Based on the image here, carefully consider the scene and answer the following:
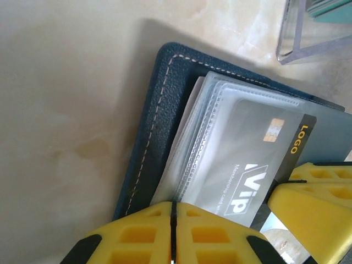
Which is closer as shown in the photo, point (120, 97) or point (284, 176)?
point (120, 97)

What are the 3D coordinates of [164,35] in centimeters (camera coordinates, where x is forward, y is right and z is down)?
(6.8, -0.3, -3.1)

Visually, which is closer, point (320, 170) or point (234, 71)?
point (234, 71)

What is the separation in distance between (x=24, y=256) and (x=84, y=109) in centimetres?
5.2

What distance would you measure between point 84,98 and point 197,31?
0.144ft

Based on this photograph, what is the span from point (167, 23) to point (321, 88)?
0.13m

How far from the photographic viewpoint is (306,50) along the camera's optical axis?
0.10 meters

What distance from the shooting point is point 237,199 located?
104 millimetres

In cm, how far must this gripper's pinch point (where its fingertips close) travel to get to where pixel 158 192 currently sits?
1.9

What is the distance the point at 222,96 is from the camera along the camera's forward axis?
7.3 centimetres

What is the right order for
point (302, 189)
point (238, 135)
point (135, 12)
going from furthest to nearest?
point (302, 189)
point (238, 135)
point (135, 12)

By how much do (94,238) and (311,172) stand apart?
12.0 cm

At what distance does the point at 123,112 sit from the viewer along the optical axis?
7.0cm

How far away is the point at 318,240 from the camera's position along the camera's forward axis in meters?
0.10

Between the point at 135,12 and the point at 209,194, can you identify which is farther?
the point at 209,194

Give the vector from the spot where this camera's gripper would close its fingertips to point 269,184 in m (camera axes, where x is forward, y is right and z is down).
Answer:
(0.017, 0.049, -0.008)

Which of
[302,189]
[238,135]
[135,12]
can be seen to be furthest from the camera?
[302,189]

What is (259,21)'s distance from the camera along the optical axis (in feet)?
0.29

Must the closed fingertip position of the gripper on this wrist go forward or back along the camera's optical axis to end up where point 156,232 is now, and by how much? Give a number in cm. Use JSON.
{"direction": "back", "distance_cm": 2.6}

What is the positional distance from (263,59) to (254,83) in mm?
20

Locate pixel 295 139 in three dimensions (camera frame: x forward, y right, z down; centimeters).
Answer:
(10.5, 6.0, 0.3)

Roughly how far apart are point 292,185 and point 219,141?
0.06m

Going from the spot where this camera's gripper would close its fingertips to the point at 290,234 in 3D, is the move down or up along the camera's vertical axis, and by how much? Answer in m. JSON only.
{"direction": "down", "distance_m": 0.072}

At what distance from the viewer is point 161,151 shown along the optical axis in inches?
2.96

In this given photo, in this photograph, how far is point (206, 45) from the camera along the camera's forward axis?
79 millimetres

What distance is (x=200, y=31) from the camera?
0.07m

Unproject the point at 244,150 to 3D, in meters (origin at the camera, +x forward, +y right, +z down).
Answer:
(0.091, 0.030, 0.007)
